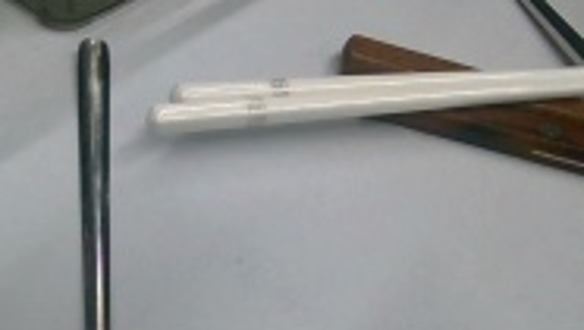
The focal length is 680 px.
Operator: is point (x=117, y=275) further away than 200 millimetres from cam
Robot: No.
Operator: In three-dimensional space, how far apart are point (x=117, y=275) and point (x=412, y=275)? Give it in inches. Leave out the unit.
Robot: 3.1
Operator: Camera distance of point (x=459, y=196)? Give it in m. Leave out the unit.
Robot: 0.214
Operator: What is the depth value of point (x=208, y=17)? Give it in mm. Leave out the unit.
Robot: 254
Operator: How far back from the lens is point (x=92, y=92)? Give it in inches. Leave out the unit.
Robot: 8.4
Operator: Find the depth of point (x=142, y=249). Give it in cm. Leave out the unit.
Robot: 17.6
